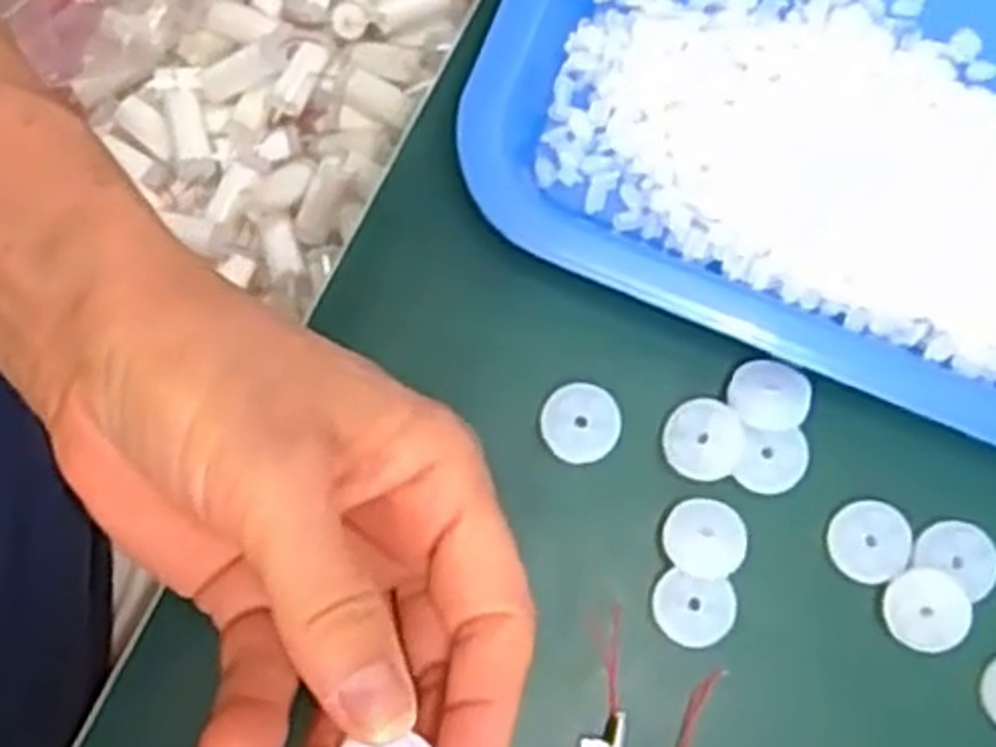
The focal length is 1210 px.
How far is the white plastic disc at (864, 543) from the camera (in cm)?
31.5
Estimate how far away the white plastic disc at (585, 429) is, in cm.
32.1
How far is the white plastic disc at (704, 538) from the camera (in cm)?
30.8
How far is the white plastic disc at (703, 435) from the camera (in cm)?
31.6
